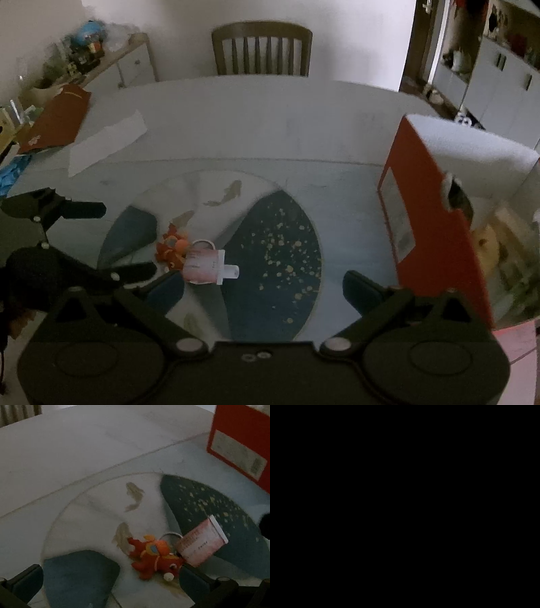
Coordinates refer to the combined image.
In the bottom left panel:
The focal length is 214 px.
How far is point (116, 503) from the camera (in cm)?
24.4
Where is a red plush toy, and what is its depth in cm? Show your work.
Position in the image: (153, 556)
Opposite edges: (129, 557), (182, 558)
Span in pixels = √((182 - 129)² + (558 - 557)²) = 53 px
Actual span ≈ 4.8 cm
Depth = focal length × actual span / span in pixels = 214 × 4.8 / 53 = 19.4 cm
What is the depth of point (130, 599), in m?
0.166
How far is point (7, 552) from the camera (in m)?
0.198
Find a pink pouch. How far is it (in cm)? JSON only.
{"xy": [200, 546], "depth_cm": 17.5}
